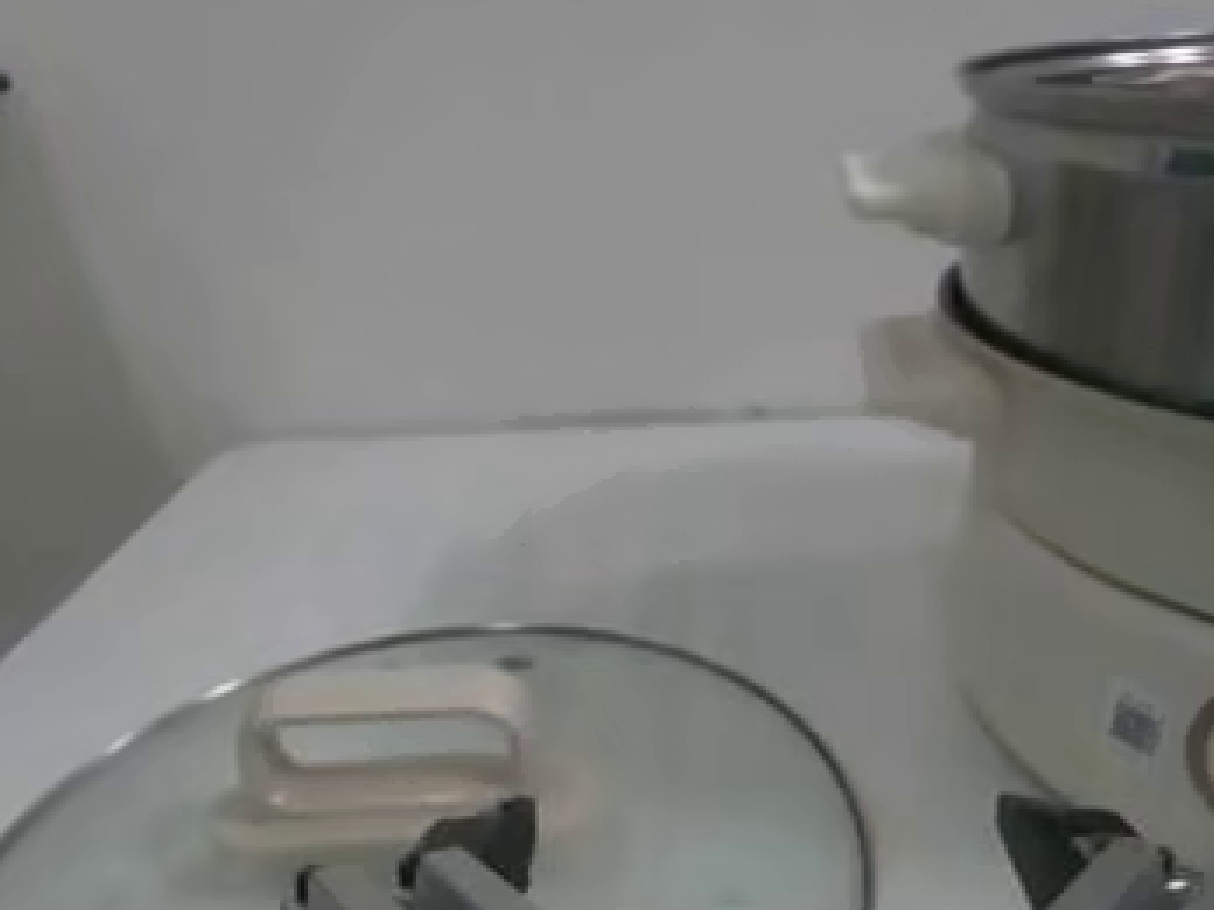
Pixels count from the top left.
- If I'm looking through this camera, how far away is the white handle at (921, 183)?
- around 32.9 cm
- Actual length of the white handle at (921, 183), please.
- around 4.8 cm
